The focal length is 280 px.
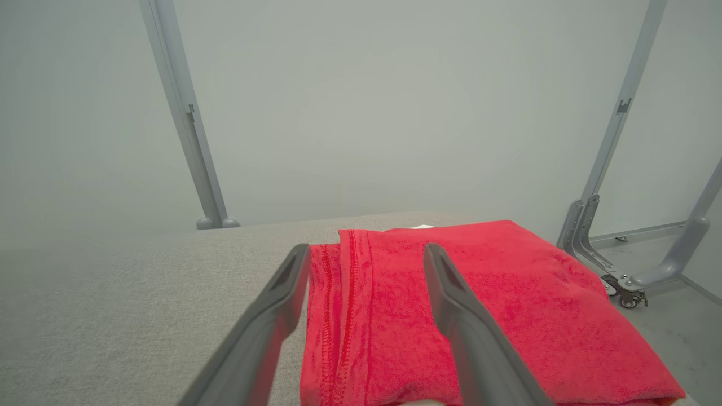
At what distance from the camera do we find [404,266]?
20.0 centimetres

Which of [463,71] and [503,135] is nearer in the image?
[463,71]

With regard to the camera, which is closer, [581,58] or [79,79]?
[79,79]

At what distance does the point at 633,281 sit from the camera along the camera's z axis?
674mm

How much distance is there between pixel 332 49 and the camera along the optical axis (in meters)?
0.56

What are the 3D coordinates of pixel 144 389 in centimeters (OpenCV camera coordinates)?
(-14.1, 10.9, 17.7)

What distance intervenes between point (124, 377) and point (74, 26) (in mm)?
678

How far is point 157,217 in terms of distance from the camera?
26.69 inches

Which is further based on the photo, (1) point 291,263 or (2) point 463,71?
(2) point 463,71

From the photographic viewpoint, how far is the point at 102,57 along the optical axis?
0.52 m

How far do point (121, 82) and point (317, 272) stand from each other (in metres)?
0.64

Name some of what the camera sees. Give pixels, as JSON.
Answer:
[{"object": "caster", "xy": [626, 292]}]

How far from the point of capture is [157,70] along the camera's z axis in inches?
21.48

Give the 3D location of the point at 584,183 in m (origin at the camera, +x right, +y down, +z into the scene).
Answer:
(0.645, -0.115, 0.773)

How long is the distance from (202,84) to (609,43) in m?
0.91

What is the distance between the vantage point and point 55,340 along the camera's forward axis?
0.684 feet

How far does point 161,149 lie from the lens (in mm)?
612
